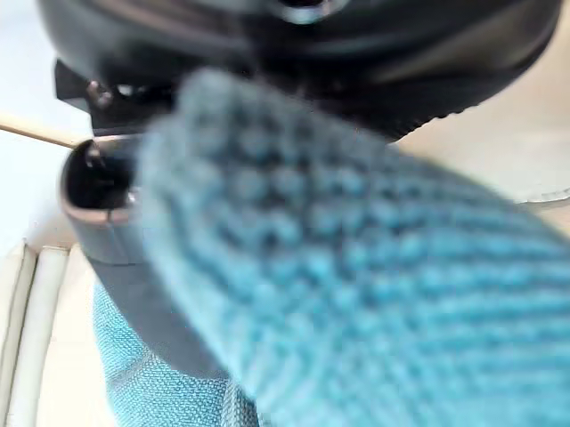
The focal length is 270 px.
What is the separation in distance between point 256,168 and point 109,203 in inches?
1.47

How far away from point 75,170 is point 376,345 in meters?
0.076

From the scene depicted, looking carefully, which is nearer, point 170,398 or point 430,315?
point 430,315

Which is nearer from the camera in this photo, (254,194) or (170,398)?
(254,194)

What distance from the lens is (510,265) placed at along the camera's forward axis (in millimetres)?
48

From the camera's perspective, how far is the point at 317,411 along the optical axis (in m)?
0.061

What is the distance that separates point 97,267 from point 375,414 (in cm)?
7.2

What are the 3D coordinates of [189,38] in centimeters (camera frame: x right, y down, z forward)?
(-1.8, -3.1, 4.7)

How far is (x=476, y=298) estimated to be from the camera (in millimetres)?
49

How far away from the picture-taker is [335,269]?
49 millimetres

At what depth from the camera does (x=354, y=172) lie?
0.052m

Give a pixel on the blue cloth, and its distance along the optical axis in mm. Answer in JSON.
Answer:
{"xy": [374, 268], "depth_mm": 50}

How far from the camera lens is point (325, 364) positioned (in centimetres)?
5.5

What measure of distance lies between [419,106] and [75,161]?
0.253 ft

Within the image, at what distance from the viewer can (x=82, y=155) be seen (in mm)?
63

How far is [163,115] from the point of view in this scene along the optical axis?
5.5 centimetres

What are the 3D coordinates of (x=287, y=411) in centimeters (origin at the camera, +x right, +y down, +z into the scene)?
(-0.1, 4.4, 6.1)

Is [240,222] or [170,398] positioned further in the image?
[170,398]
